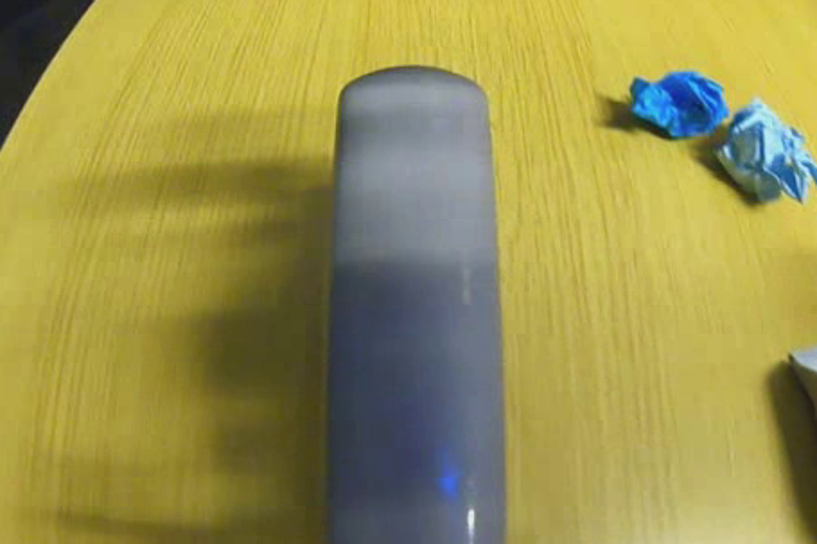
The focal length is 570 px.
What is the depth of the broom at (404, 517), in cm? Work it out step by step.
Actual size ≈ 3.4 cm
Opposite edges: (327, 517), (505, 517)
Size in pixels = 505 − 327 = 178 px
Distance = focal length × actual size ÷ size in pixels = 570 × 3.4 ÷ 178 = 10.9 cm
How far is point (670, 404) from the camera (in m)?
0.20
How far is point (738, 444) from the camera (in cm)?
19.1
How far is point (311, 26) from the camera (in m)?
0.27
